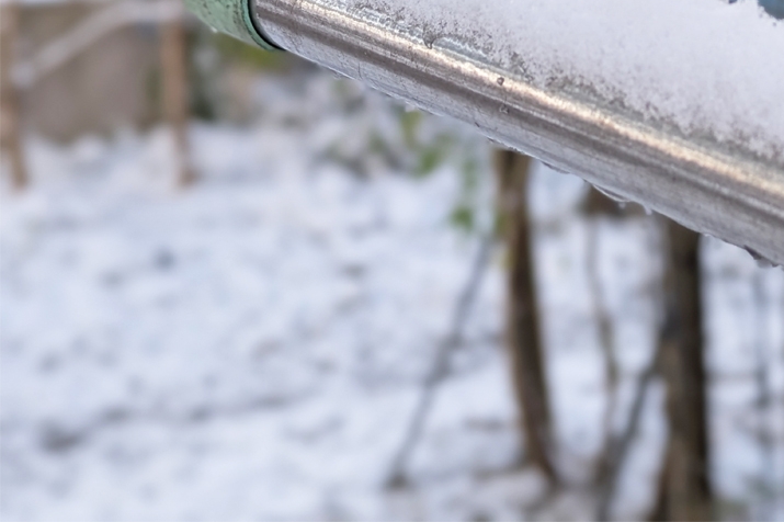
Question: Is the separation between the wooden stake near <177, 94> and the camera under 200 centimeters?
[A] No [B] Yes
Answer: [A]

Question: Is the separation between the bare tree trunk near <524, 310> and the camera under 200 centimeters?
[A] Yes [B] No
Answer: [B]

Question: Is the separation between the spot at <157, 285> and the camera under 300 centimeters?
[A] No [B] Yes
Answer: [A]

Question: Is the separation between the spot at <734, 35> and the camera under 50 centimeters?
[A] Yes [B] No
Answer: [B]

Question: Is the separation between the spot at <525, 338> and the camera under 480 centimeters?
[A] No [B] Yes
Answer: [B]

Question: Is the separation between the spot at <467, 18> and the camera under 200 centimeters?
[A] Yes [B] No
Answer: [A]

